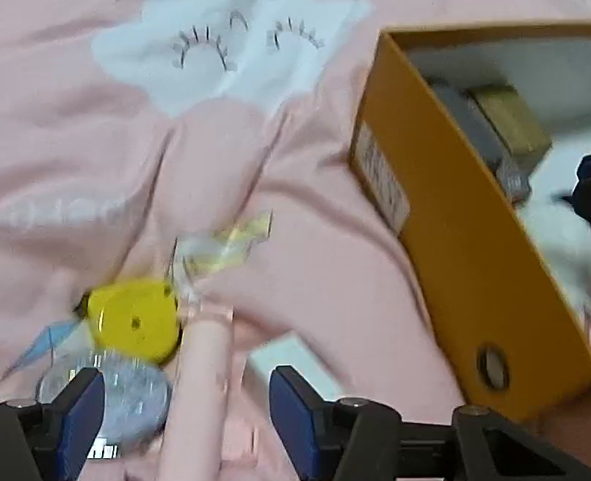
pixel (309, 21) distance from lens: 47.5 centimeters
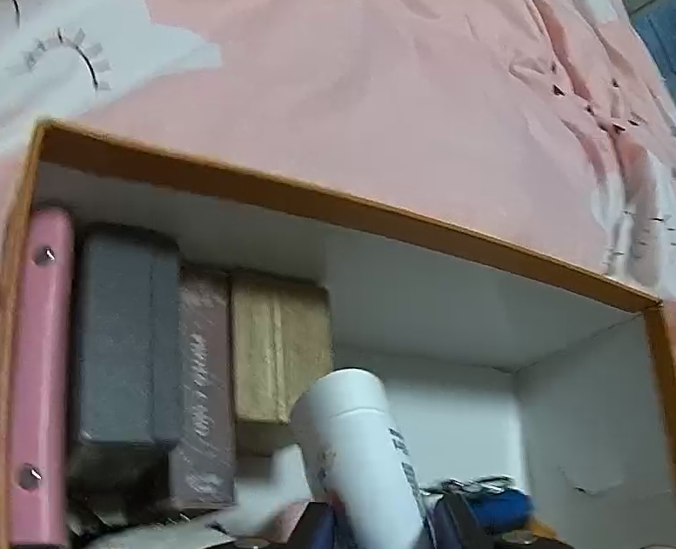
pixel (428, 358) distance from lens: 35.3 centimeters
